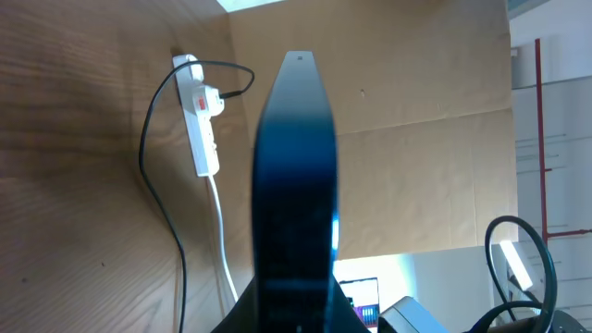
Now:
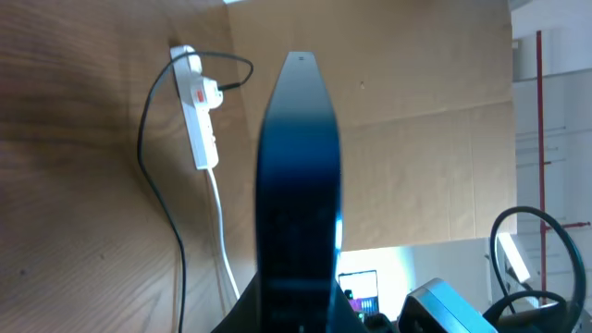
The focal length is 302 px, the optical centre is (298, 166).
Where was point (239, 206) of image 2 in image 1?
[239, 213]
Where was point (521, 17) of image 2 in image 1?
[519, 25]
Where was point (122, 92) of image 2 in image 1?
[125, 101]
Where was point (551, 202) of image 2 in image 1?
[553, 209]
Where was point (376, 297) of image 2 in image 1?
[377, 305]
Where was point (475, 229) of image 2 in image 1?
[476, 237]
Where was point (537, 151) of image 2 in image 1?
[538, 158]
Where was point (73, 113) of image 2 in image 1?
[76, 121]
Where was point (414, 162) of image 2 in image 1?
[415, 169]
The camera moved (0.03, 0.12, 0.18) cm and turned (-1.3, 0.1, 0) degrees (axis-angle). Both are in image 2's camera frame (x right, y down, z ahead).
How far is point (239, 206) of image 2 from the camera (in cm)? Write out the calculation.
Same point in image 1: (239, 213)
Lens distortion: small
With the camera's turn undone = (239, 213) rotated by (1.3, -0.1, 0) degrees = (239, 206)
Parallax in x = 239 - 239 = 0 px, too small to triangulate
Estimated depth ≈ 74.7 cm
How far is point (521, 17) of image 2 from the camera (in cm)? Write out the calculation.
Same point in image 1: (519, 25)
Lens distortion: small
With the camera's turn undone = (519, 25) rotated by (1.3, -0.1, 0) degrees = (521, 17)
Parallax in x = 521 - 521 = 0 px, too small to triangulate
Estimated depth ≈ 250.4 cm
